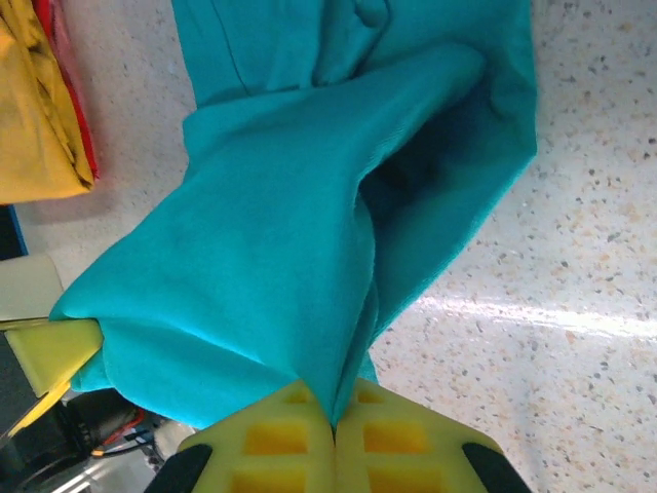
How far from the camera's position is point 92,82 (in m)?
0.370

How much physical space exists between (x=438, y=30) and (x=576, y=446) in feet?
0.674

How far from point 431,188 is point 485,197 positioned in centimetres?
2.5

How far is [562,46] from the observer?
156 millimetres

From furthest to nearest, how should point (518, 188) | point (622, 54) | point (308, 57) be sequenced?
point (308, 57) → point (518, 188) → point (622, 54)

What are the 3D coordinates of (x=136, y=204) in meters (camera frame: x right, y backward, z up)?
(-0.184, -0.380, 0.043)

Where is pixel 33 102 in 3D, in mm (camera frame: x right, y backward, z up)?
(-253, -339, 127)

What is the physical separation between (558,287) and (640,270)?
30 mm

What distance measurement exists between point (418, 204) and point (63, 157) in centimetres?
33.6

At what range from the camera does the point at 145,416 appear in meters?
0.475

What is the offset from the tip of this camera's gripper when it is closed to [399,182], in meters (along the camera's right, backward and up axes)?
(0.032, -0.099, 0.067)

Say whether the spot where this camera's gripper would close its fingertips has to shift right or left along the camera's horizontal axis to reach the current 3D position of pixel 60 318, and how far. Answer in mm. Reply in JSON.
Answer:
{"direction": "left", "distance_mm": 144}

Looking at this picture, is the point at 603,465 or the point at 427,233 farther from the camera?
the point at 603,465

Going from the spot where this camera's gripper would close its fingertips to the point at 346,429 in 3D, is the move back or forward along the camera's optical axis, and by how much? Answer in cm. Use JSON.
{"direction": "back", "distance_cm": 2.6}

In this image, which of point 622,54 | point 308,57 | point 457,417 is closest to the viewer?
point 622,54

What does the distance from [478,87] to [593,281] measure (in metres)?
0.097

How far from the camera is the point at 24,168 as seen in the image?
1.233 feet

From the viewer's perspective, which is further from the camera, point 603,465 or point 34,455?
point 34,455

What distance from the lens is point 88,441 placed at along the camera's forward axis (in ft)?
1.395

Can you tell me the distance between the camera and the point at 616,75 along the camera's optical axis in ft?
0.487

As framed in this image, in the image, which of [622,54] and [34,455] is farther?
[34,455]

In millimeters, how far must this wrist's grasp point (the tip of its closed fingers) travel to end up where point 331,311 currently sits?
21

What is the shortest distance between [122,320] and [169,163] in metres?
0.177

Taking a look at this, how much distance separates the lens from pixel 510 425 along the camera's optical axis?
0.210 metres

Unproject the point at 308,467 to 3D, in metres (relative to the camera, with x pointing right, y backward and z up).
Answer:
(-0.003, -0.057, -0.031)

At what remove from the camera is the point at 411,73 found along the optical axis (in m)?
0.168

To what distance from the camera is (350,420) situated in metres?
0.070
